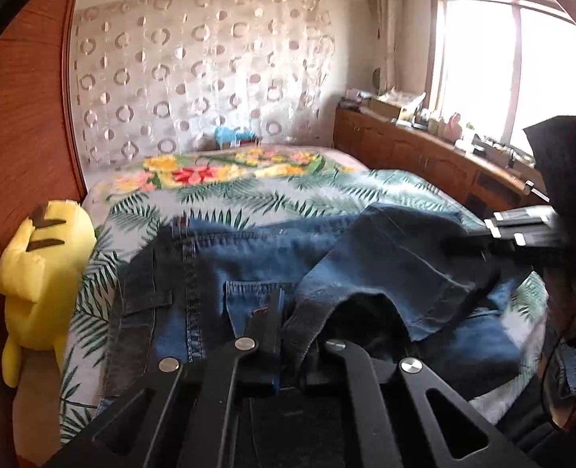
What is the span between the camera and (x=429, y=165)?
1.321m

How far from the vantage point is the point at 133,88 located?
1.290 meters

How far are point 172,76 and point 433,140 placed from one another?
1.822 m

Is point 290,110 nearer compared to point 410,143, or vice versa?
point 410,143

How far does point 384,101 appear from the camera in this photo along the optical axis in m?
1.562

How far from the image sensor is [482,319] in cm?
16.7

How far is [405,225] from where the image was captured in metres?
0.233

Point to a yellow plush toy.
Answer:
(41, 280)

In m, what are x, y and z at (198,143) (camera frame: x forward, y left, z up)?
(1.730, 0.691, 0.694)

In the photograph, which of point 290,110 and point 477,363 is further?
point 290,110

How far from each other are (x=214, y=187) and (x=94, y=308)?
0.897ft

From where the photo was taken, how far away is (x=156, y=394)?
52 mm

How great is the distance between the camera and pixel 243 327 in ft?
0.532

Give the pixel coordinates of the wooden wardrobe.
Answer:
(25,108)

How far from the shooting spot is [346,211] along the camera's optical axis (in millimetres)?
365

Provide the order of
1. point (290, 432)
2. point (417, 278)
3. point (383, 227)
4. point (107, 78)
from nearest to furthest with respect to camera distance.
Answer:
point (290, 432) → point (417, 278) → point (383, 227) → point (107, 78)

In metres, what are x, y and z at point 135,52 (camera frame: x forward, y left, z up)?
(1.143, 1.079, 1.288)

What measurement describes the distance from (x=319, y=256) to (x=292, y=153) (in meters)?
1.171

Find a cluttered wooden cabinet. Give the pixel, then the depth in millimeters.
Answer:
[416, 148], 1377 millimeters

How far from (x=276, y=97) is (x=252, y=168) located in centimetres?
105.1

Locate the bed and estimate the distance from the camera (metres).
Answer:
[256,196], 0.381 metres
